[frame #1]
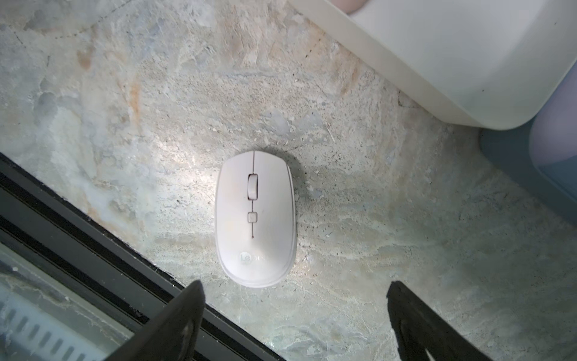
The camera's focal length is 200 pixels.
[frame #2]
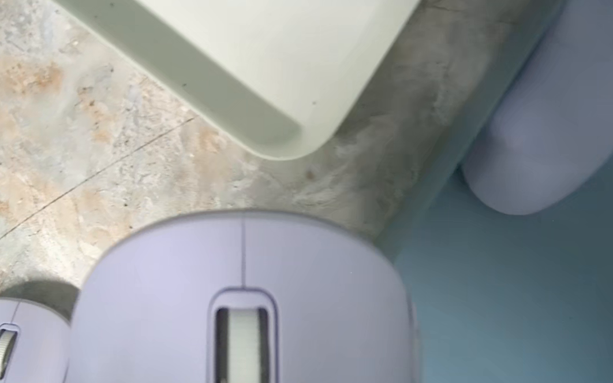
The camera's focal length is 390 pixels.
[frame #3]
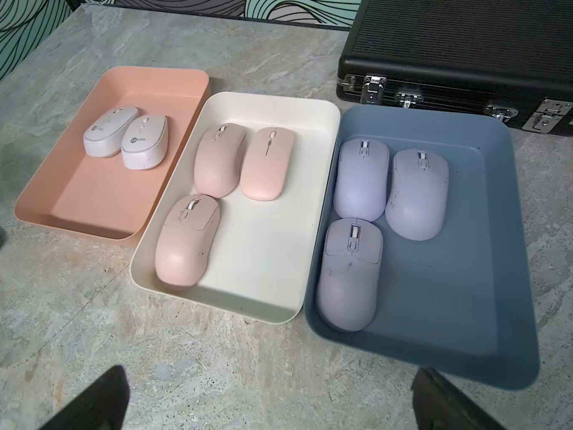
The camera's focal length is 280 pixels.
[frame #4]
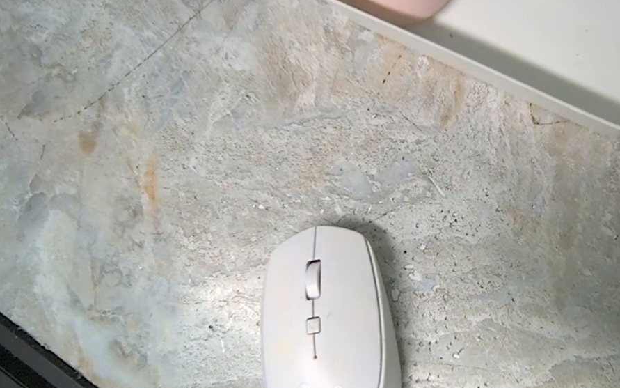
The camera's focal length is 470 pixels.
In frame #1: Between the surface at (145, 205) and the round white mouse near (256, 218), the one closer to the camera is the round white mouse near (256, 218).
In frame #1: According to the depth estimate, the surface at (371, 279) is 17.8 cm from the camera.
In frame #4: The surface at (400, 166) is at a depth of 23.6 cm.
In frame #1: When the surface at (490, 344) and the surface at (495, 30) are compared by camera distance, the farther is the surface at (490, 344).
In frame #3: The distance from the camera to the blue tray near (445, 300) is 29.9 cm.
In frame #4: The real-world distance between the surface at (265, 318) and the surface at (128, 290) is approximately 9.0 cm.
